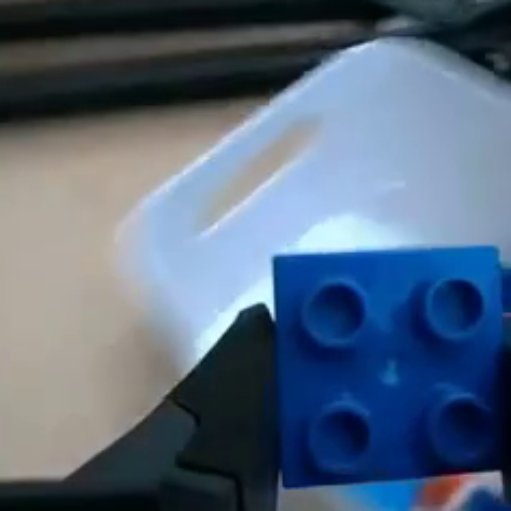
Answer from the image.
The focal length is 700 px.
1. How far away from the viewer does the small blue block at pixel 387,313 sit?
About 87 mm.
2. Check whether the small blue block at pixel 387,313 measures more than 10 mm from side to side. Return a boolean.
true
